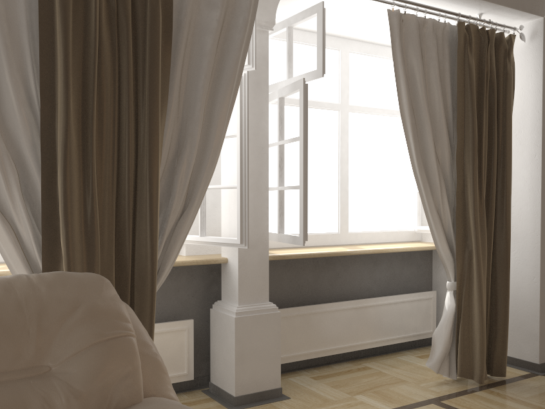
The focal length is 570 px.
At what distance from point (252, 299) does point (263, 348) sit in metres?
0.28

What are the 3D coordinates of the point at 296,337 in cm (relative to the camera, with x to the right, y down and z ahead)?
(16, 86, 367)

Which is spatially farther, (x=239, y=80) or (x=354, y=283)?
(x=354, y=283)

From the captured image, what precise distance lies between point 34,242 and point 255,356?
143 cm

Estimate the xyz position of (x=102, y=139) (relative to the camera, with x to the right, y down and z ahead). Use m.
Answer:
(-0.69, -0.27, 2.33)

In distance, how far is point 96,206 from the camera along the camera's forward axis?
7.40ft

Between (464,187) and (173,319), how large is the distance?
1920 mm

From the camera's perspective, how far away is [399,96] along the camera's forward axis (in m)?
3.31

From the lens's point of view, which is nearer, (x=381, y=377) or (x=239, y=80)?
(x=239, y=80)

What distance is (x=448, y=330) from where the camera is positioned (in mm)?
3503

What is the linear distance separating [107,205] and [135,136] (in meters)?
0.31

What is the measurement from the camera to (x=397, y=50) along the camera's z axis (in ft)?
10.7

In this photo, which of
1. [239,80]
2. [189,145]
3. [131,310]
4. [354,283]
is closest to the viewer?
[131,310]

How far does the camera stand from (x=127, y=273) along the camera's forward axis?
239cm

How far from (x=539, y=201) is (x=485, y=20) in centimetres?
121

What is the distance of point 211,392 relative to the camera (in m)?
3.30

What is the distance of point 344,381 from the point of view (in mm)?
3541

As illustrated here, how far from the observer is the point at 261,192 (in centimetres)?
322

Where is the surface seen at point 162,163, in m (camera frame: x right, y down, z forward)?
(-0.49, -0.18, 2.52)

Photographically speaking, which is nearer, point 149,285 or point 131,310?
point 131,310

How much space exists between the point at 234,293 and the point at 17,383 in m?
1.77

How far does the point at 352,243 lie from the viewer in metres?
4.20

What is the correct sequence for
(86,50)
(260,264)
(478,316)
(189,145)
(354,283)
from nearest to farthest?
(86,50)
(189,145)
(260,264)
(478,316)
(354,283)
